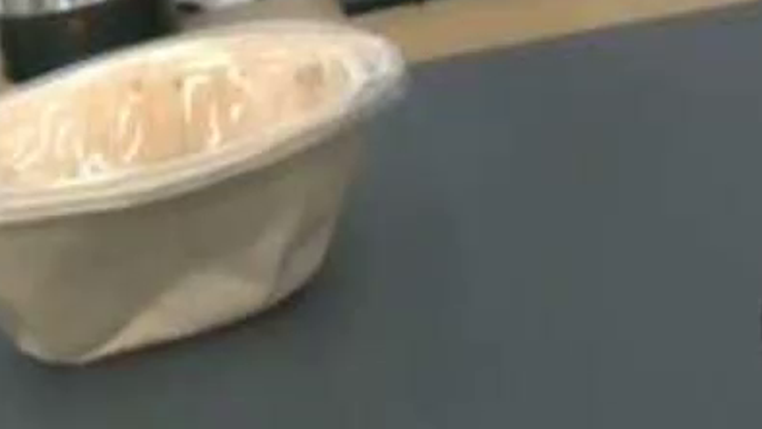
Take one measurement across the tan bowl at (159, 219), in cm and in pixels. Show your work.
True size ≈ 12.3 cm
Opposite edges: (113, 55), (192, 332)
Size in pixels = sqrt((192 - 113)^2 + (332 - 55)^2) = 288 px
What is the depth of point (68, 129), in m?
0.42
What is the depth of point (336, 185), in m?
0.36
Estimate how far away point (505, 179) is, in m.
0.44
